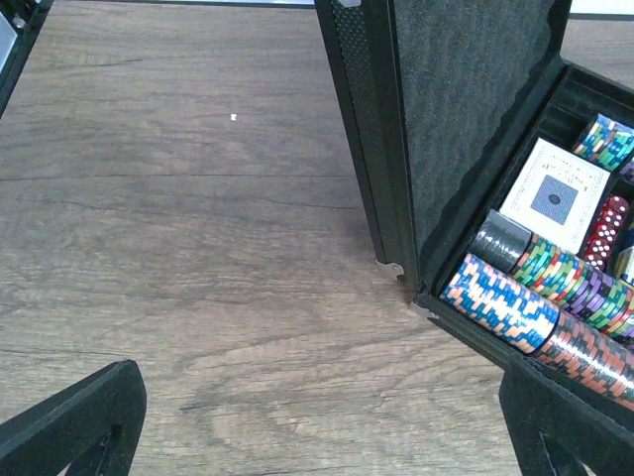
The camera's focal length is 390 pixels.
Input: Compute the depth of the spot at pixel (x=82, y=235) in camera coordinates. Measure in centimeters.
Output: The depth is 31.1 cm.
Input: Let me know whether the spot at pixel (x=475, y=54) is farther from the camera than 11 cm. (Y/N)
Output: Y
Input: Tell me which of the spot at pixel (x=436, y=66) and the spot at pixel (x=411, y=326) is more distant from the lens.
Output: The spot at pixel (x=411, y=326), it's more distant.
Input: Tell me the distance from the viewpoint to the spot at pixel (x=576, y=347). Measure in centimeters.
Output: Looks like 24.3 cm.
